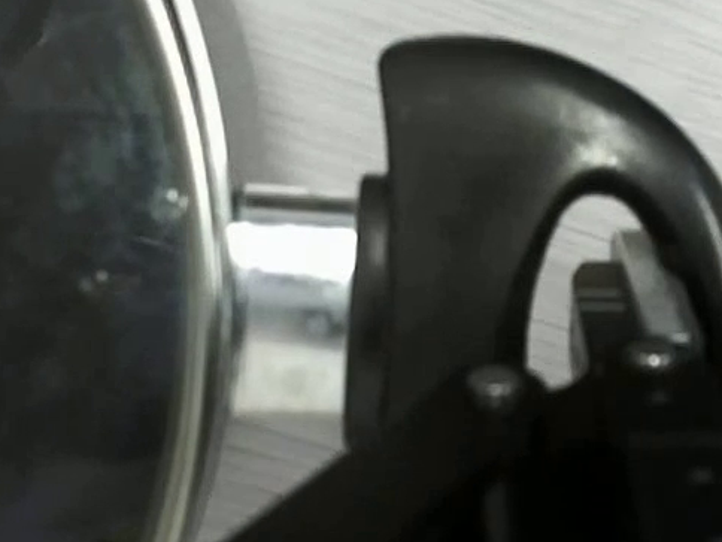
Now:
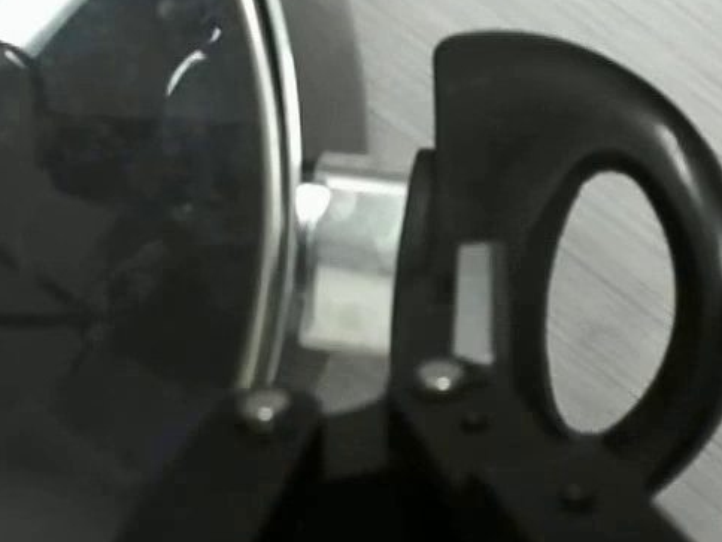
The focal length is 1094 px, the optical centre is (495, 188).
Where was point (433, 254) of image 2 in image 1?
moved
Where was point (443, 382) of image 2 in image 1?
on the gripper
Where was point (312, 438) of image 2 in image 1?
on the gripper
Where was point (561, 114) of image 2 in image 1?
moved
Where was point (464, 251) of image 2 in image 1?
moved
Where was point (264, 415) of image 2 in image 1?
on the gripper
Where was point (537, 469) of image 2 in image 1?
on the gripper
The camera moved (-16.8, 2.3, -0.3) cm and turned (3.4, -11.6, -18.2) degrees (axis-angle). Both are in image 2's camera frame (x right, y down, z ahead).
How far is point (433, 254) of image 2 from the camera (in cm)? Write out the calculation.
Same point in image 1: it moved, so can't triangulate
Estimated depth ≈ 16.5 cm
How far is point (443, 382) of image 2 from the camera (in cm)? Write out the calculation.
Same point in image 1: it moves with the camera, so can't triangulate
Estimated depth ≈ 12.2 cm
